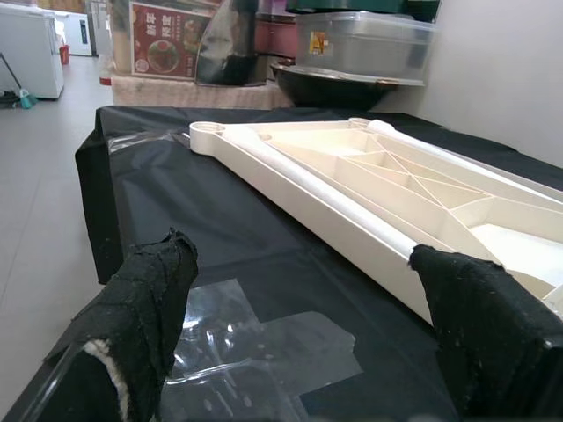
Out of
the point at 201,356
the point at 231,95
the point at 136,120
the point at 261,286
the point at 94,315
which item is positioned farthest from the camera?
the point at 231,95

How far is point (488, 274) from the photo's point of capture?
76mm

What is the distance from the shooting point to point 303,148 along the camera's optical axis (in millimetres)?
476

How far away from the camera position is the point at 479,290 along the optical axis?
0.07 metres

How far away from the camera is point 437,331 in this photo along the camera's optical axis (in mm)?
91

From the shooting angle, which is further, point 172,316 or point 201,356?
point 201,356

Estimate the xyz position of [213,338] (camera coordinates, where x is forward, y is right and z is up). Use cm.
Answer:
(22.2, -4.3, -7.9)

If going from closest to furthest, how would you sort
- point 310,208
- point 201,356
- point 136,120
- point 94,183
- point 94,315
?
point 94,315 < point 201,356 < point 310,208 < point 136,120 < point 94,183

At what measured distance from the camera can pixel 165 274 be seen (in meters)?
0.08

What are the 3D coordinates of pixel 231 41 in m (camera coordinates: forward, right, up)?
(1.053, -0.151, 0.500)

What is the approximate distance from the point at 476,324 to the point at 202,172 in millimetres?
404

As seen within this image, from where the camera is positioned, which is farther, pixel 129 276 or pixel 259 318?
pixel 259 318

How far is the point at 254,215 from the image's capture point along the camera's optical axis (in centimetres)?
36.4

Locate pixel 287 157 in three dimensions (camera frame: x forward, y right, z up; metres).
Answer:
(0.415, 0.005, 0.061)

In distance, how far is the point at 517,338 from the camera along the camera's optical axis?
6.3 cm

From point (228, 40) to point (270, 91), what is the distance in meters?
0.19

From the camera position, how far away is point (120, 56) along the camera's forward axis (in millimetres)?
993

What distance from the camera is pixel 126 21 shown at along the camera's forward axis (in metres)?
0.95

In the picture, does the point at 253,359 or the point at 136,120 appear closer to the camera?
the point at 253,359

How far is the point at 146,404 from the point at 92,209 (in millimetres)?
842

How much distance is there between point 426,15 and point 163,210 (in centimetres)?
86.0

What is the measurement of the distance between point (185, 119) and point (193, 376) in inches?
21.31

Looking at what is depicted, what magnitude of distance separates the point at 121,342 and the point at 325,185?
0.30 m
